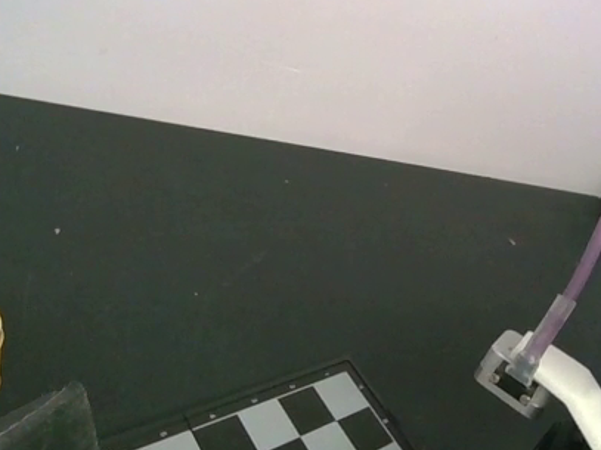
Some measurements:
distance from camera to the point at [405, 424] (centimetres):
44.0
camera depth of the point at [161, 390] (centimetres):
39.9
the point at [536, 390] distance to camera (centimetres):
28.8
depth reading for the point at [275, 74] (centimetres):
67.6
closer to camera (the point at [120, 177] vs the point at [148, 279]):
point at [148, 279]
range the point at [120, 177] to the point at [256, 176] (centimetres):
14.1
